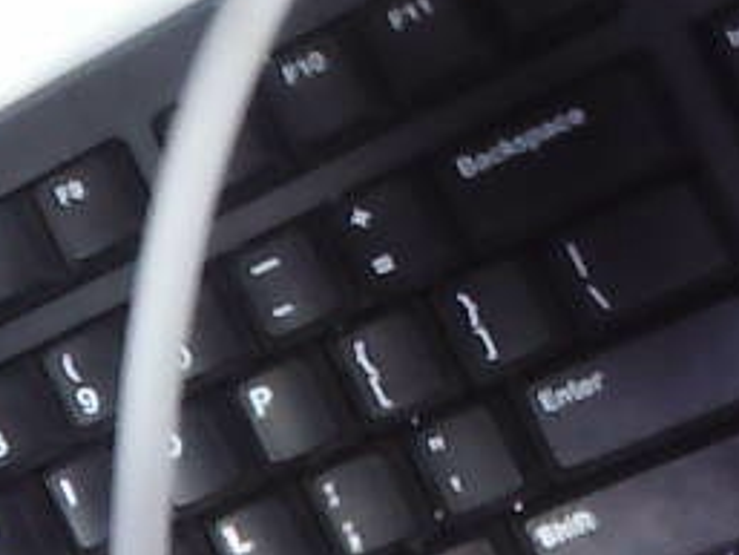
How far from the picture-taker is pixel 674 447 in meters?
0.209

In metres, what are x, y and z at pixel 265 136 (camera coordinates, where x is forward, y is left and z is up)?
(0.212, 0.017, 0.023)

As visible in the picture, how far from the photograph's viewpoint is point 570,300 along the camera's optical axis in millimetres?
206

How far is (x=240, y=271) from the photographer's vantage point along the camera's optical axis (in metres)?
0.215

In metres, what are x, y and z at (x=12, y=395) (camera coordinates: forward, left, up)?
(0.227, 0.062, -0.021)

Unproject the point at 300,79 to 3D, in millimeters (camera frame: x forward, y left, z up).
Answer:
(209, 11, 32)

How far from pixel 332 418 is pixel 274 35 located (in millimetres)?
63

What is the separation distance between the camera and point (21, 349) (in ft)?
0.740

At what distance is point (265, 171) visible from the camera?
213 mm

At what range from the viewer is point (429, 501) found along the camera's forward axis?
0.217m

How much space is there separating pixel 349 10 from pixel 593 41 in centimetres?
3.8

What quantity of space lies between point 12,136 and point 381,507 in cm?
8.9

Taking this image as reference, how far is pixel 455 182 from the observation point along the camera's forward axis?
0.207 metres

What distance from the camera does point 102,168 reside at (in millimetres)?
218

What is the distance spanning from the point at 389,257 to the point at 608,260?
0.034m

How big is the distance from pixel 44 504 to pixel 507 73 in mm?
109

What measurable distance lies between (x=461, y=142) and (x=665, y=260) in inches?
1.40

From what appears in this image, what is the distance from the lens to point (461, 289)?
20.9cm
